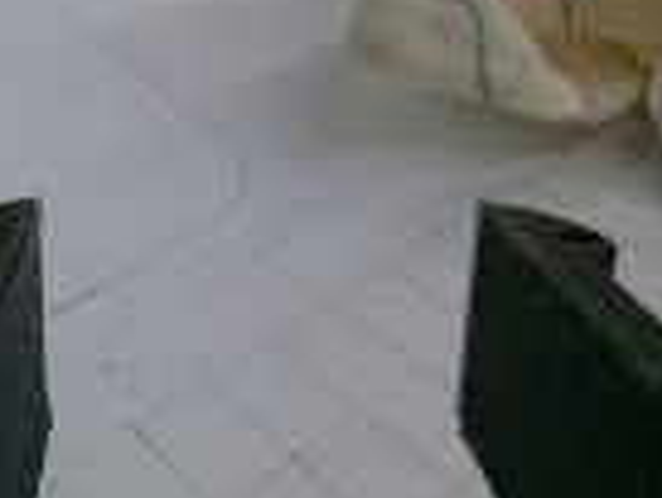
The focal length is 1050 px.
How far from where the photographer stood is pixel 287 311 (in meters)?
0.228

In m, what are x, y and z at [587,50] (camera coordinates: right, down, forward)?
(0.072, -0.057, 0.317)

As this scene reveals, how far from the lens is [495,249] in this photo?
10.3 cm

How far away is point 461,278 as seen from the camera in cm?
25.0

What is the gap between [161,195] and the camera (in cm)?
24.8

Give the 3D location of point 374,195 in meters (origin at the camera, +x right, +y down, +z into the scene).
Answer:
(0.010, -0.013, 0.267)

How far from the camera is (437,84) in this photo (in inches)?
10.75

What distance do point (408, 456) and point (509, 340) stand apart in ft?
0.364

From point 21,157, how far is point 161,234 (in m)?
0.042

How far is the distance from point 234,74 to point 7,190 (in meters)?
0.084

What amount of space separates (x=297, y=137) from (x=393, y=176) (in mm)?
27

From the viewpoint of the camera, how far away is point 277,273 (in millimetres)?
237

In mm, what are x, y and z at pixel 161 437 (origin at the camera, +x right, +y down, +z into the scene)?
(-32, 35, 194)

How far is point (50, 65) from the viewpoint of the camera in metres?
0.279

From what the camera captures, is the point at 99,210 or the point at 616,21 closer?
the point at 99,210

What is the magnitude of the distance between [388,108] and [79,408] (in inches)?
5.51

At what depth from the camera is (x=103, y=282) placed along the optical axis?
8.70 inches

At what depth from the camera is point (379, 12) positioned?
26.7cm

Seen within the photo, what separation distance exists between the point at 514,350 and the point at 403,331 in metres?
0.133

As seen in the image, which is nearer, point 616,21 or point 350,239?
point 350,239
